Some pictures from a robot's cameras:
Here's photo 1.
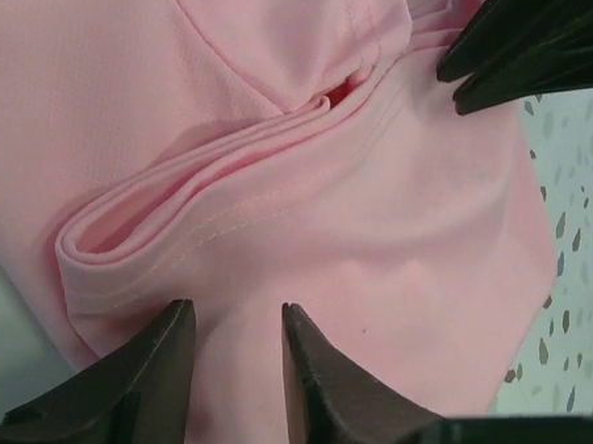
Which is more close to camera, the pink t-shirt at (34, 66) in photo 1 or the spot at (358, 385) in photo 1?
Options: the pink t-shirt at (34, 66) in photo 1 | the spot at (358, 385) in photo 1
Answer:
the spot at (358, 385) in photo 1
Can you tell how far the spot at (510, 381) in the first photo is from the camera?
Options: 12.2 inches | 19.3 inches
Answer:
12.2 inches
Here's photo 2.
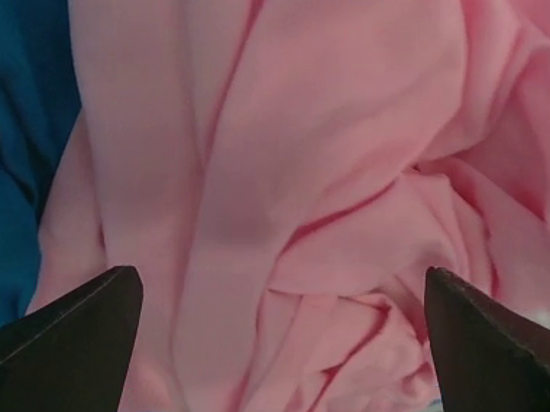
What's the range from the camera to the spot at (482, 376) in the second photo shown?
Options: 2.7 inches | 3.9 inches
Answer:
3.9 inches
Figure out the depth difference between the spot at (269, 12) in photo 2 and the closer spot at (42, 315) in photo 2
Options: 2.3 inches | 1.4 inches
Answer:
2.3 inches
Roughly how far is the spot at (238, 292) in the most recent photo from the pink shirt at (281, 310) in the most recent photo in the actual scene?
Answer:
0.9 inches
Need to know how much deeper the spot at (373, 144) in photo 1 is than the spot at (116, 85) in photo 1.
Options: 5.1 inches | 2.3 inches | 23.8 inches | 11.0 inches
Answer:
2.3 inches
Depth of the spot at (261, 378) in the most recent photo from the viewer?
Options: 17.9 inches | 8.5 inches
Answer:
8.5 inches
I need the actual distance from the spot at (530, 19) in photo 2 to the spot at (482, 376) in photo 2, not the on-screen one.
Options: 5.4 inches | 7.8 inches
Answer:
5.4 inches
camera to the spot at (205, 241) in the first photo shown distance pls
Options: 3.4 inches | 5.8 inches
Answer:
5.8 inches
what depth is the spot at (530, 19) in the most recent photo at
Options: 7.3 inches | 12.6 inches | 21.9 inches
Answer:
7.3 inches
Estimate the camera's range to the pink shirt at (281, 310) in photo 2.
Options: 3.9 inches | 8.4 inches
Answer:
8.4 inches
